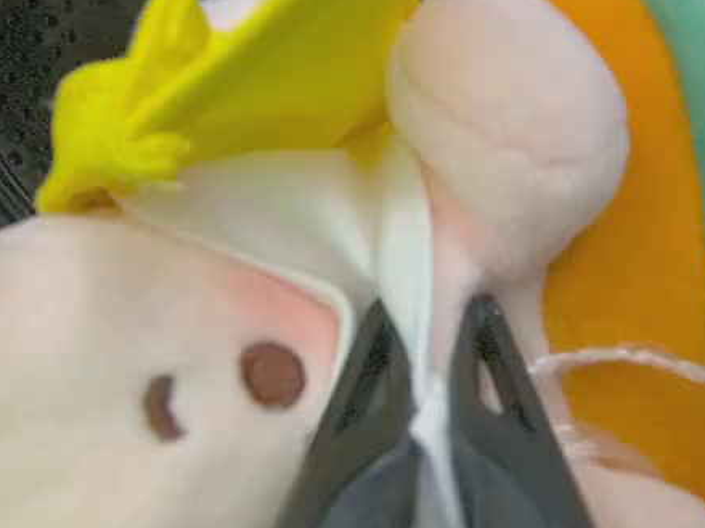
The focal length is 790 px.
In this picture, how far from the camera is the burger plush at column 670, row 243 (millimeters)?
=> 102 mm
Judging from the image, how far is point column 302, row 48 from the burger plush at column 670, row 243 (millimeters)?
=> 55 mm
I need to know if the pink plush animal at column 44, row 432 is closer than 40 mm to the camera.
=> no
Determine whether point column 596, row 198 is positioned at a distance of less than 200 mm from the camera.
=> yes
From point column 596, row 198, how far is the pink plush animal at column 44, row 432 (millimeters)?
=> 68 mm
does point column 310, row 167 exceed 200 mm in distance from the camera
=> no
Looking at this photo, what's the depth of point column 222, row 106 (millimeters)?
=> 89 mm
Range to point column 333, row 150 (millimeters)?
=> 101 mm
